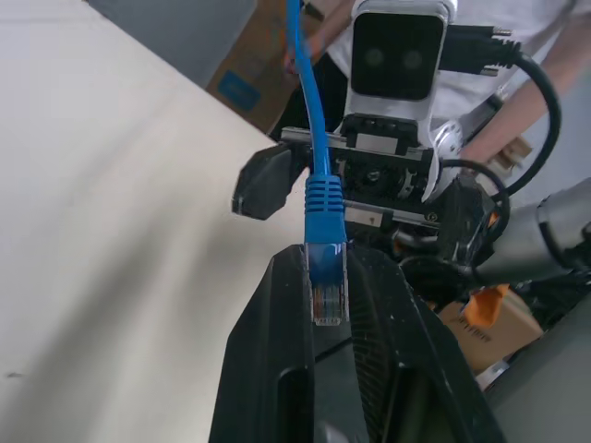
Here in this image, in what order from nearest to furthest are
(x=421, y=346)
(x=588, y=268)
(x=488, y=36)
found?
1. (x=421, y=346)
2. (x=488, y=36)
3. (x=588, y=268)

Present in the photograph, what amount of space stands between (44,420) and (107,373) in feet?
0.115

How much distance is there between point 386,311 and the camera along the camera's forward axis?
2.65 inches

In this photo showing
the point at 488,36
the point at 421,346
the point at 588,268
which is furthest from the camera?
the point at 588,268

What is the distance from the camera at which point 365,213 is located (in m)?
0.188

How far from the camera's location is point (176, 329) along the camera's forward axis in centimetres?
24.6

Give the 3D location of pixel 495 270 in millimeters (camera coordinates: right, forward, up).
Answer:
(162, 292, -39)

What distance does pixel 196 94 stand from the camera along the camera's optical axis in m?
0.574

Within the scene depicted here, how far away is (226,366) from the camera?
0.205 feet

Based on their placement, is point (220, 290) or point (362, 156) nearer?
point (362, 156)

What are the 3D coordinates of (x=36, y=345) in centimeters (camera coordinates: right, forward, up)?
(-13.3, 18.4, -6.3)

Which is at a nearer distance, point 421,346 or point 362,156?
point 421,346

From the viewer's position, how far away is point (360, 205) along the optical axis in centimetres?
19.2

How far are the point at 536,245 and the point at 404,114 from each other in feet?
0.554

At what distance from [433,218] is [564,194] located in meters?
0.161

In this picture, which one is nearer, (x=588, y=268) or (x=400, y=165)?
(x=400, y=165)

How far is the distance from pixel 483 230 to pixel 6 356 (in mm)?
221

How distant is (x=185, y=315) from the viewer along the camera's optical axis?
25.9 cm

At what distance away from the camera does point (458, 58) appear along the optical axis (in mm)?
175

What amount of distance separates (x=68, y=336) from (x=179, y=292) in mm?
83

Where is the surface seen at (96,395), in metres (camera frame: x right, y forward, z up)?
(-0.103, 0.186, -0.090)

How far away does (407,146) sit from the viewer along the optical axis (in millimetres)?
183

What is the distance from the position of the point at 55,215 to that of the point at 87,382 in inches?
4.67
